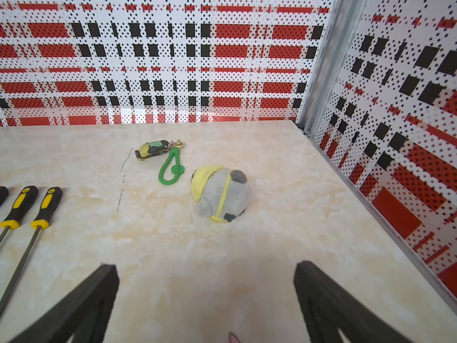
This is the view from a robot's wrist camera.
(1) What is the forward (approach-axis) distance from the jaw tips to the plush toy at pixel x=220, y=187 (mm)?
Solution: roughly 127 mm
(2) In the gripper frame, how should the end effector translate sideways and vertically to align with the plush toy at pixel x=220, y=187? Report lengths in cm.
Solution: right 1.8 cm, down 2.9 cm
